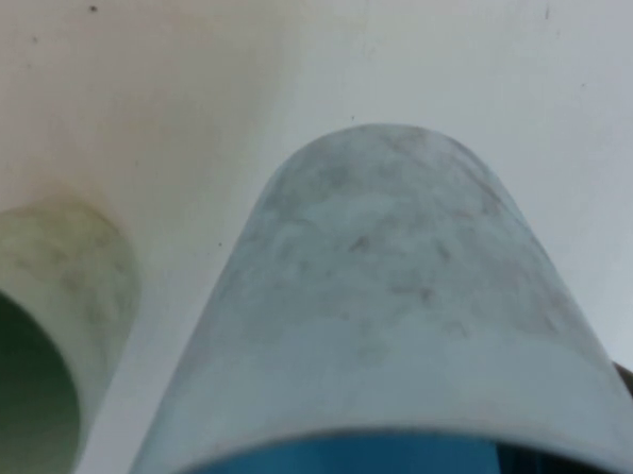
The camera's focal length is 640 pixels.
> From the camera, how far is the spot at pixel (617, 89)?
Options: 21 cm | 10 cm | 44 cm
21 cm
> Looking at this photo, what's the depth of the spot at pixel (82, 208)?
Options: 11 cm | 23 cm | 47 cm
23 cm
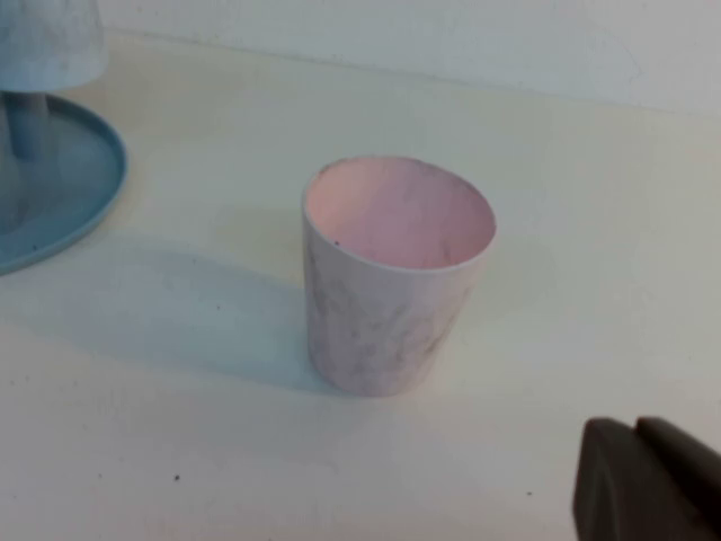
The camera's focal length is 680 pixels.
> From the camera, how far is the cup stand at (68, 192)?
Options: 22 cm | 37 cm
37 cm
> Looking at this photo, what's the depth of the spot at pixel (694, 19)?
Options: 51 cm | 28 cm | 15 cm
51 cm
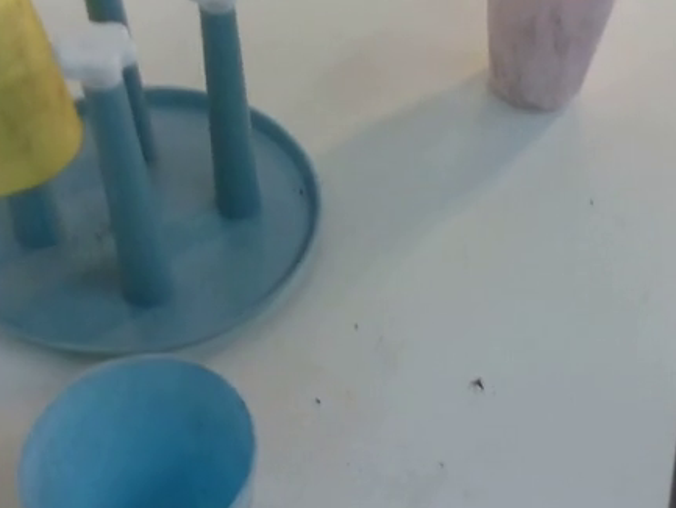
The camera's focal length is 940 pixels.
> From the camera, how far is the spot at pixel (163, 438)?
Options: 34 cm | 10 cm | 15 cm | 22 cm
34 cm
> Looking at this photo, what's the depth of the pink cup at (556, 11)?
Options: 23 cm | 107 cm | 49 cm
49 cm
